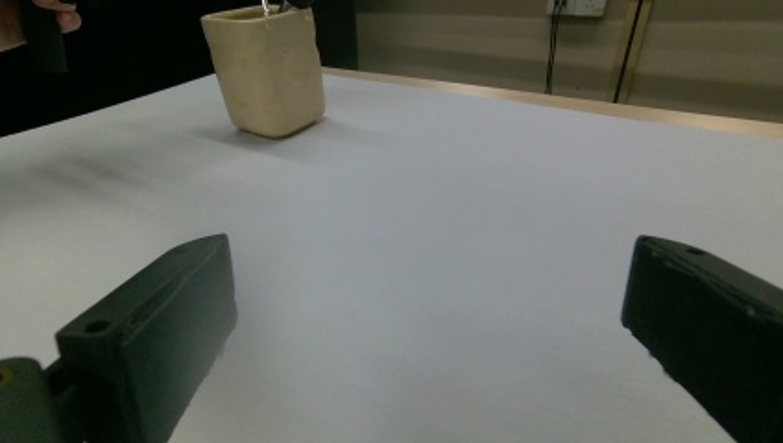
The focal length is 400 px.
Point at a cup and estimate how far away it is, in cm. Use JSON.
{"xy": [263, 47], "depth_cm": 34.3}
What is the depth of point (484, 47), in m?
1.440
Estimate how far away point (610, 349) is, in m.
0.175
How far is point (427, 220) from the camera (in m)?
0.266
